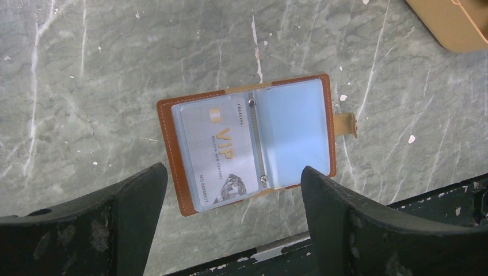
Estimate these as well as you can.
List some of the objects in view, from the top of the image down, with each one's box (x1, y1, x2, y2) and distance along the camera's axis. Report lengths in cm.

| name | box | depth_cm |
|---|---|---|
| tan box | [406, 0, 488, 52] | 23.2 |
| brown leather card holder | [157, 74, 357, 216] | 25.1 |
| VIP card | [181, 98, 259, 208] | 20.9 |

